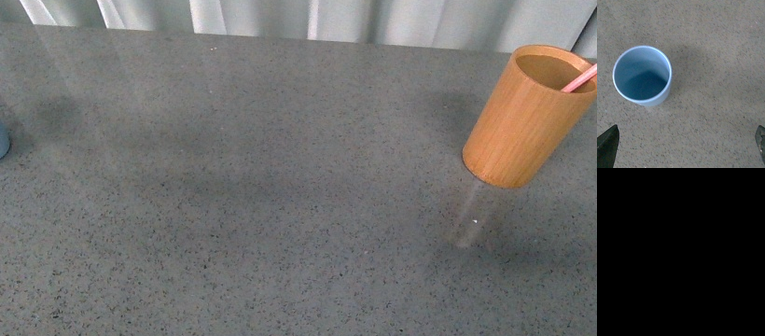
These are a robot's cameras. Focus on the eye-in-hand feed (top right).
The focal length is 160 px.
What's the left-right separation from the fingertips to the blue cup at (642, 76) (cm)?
Left 5.9 centimetres.
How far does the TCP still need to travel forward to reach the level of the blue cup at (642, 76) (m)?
0.198 metres.
